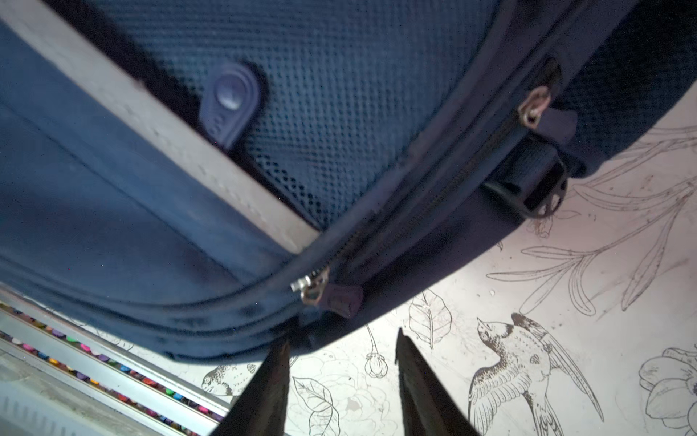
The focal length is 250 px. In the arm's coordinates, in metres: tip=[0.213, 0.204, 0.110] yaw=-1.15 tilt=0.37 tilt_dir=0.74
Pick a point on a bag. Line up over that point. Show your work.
Bag: at (151, 189)
Spot straight below the gripper: (354, 264)
Offset right in the picture ~ -0.048 m
Offset up in the picture ~ 0.059 m
Picture right, in the arm's axes = (cos(yaw), sin(yaw)) = (cos(-1.15), sin(-1.15)) = (0.408, -0.913)
Picture up, in the arm's axes = (-sin(yaw), cos(yaw)) = (0.913, 0.408)
Move = offset right * picture right + offset up * picture up = -0.048 * (0.408, -0.913) + 0.059 * (0.913, 0.408) = (0.034, 0.068) m
Goal = tip + move = (0.213, 0.204) + (0.034, 0.068) = (0.247, 0.272) m
Length of the move = sqrt(0.034**2 + 0.068**2) = 0.076 m
Lined up already (within 0.02 m)? 0.076 >= 0.02, so no
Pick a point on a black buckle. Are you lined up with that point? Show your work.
Black buckle: at (528, 184)
Spot straight below the gripper: (354, 264)
Offset right in the picture ~ 0.083 m
Offset up in the picture ~ 0.059 m
Picture right, in the arm's axes = (cos(yaw), sin(yaw)) = (cos(-1.15), sin(-1.15)) = (0.408, -0.913)
Picture up, in the arm's axes = (-sin(yaw), cos(yaw)) = (0.913, 0.408)
Move = offset right * picture right + offset up * picture up = 0.083 * (0.408, -0.913) + 0.059 * (0.913, 0.408) = (0.088, -0.052) m
Goal = tip + move = (0.213, 0.204) + (0.088, -0.052) = (0.301, 0.152) m
Length of the move = sqrt(0.088**2 + (-0.052)**2) = 0.102 m
Lined up (within 0.02 m)? 0.102 >= 0.02, so no
